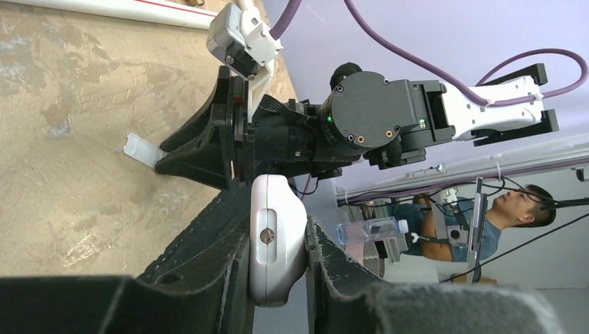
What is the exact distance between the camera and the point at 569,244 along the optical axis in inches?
92.40

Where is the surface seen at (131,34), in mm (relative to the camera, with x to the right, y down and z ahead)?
(-176, -143, 323)

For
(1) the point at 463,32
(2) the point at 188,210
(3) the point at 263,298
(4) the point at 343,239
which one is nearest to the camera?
(3) the point at 263,298

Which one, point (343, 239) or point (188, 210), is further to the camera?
point (343, 239)

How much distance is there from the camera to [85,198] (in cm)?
24.6

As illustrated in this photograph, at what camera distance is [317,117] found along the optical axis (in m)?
0.27

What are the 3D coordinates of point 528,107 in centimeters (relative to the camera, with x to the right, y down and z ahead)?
(29.6, -7.5, 36.9)

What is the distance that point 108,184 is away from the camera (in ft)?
0.88

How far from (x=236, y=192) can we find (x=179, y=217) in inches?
4.68

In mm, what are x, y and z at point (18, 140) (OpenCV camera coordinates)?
(-197, -19, 214)

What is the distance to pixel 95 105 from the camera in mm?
272

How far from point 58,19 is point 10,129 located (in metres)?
0.11

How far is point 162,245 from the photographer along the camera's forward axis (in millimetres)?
306

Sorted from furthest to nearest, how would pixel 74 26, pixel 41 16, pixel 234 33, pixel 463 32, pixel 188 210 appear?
1. pixel 463 32
2. pixel 188 210
3. pixel 74 26
4. pixel 41 16
5. pixel 234 33

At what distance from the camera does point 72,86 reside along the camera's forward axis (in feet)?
0.84

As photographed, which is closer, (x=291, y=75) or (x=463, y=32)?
(x=463, y=32)

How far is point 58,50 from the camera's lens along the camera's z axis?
0.828 ft

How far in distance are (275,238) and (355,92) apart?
0.455ft

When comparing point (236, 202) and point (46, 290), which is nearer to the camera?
point (46, 290)

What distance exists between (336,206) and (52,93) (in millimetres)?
714

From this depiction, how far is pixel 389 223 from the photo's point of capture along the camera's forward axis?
2.461 feet

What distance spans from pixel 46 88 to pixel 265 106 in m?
0.17

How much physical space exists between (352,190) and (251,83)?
690mm
